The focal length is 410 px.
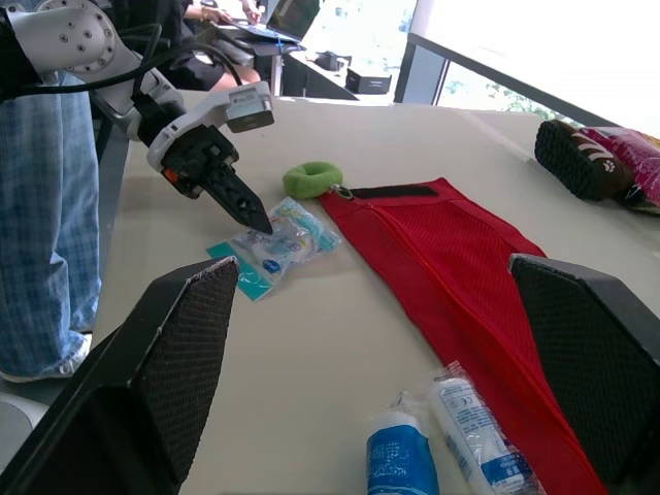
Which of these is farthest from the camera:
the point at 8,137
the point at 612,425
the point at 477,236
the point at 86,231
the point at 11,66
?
the point at 86,231

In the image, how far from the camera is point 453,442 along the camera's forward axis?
0.24 metres

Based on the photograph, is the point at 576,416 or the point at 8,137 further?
the point at 8,137

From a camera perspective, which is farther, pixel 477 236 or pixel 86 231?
pixel 86 231

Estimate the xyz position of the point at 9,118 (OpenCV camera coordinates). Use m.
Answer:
(-0.512, -0.201, 0.631)

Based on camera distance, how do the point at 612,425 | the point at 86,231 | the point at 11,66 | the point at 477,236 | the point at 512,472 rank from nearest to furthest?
the point at 612,425
the point at 512,472
the point at 11,66
the point at 477,236
the point at 86,231

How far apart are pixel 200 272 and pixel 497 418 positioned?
23.8 cm

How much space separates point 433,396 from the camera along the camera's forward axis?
257 millimetres

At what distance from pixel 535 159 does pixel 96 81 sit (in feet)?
2.10

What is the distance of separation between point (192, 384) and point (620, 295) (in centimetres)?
7.8

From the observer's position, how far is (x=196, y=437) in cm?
7.4

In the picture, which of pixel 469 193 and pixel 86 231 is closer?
pixel 469 193

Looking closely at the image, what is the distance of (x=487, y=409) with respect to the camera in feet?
0.78

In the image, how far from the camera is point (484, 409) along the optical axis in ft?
0.78

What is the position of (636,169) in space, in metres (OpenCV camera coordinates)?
(0.411, -0.101, 0.538)

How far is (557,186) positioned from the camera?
595 mm

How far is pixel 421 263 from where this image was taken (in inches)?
14.32

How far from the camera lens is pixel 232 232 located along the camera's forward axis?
0.38 m

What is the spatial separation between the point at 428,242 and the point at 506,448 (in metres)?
0.21

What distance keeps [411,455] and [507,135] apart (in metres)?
0.69

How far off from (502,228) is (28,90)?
18.09 inches

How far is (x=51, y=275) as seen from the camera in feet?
2.62

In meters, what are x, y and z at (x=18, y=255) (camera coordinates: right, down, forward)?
(-0.588, 0.020, 0.743)
